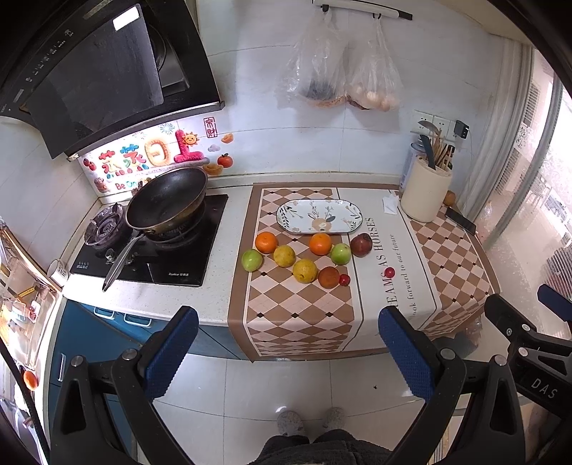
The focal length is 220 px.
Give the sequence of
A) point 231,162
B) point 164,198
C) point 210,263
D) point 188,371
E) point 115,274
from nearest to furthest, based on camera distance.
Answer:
point 115,274
point 210,263
point 164,198
point 231,162
point 188,371

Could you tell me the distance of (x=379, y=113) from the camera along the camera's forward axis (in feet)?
2.05

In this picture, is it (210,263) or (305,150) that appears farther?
(305,150)

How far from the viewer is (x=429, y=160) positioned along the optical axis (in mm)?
568

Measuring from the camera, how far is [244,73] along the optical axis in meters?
0.53

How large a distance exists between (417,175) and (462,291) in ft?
1.33

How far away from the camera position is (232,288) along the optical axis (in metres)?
0.56

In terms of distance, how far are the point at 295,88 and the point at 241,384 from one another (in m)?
1.36

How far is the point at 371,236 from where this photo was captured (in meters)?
0.66

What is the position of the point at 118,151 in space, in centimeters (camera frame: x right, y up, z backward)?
(-74.7, 40.3, -69.2)

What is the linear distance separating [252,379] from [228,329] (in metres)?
0.76

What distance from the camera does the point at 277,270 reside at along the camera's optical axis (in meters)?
0.59

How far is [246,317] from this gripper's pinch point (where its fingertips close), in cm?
41.8

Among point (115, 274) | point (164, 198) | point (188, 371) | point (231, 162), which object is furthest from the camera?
point (188, 371)

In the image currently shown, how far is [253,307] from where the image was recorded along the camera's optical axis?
1.724 ft

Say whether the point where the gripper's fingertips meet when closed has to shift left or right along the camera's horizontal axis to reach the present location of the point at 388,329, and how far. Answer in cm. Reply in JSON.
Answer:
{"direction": "right", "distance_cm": 5.2}

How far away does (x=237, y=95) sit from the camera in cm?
58.9

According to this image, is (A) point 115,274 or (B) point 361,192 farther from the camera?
(B) point 361,192

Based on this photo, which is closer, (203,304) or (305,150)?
(203,304)

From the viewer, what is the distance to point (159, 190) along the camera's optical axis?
704 mm

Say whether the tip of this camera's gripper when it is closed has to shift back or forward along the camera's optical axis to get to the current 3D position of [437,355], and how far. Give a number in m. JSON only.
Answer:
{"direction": "back", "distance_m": 0.067}

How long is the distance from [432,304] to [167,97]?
98.7cm

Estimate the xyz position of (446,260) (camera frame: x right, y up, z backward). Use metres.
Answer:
(0.524, -0.059, -0.583)

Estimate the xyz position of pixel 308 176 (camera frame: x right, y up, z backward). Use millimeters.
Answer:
(84, 262, -840)

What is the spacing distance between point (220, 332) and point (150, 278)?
0.905ft

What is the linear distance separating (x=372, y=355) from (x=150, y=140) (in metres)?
1.57

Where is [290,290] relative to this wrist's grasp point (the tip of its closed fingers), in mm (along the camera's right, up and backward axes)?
(8, -87, -425)
